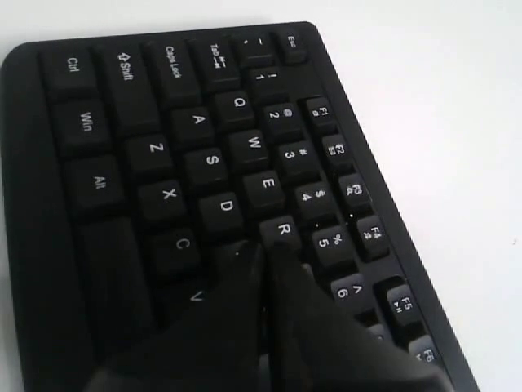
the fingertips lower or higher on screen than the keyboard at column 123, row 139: lower
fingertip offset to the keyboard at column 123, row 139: 5.1 cm left, 3.6 cm up, 4.4 cm forward
